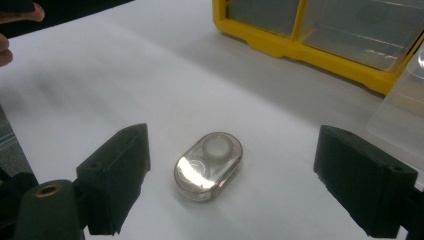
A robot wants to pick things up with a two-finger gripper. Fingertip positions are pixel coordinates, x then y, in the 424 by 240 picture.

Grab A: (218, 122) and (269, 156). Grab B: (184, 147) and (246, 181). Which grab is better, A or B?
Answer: B

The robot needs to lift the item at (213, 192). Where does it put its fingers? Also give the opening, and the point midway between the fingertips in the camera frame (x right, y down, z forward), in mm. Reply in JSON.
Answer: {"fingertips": [[183, 148], [240, 189]], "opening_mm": 64, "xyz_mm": [-1, 41, 186]}

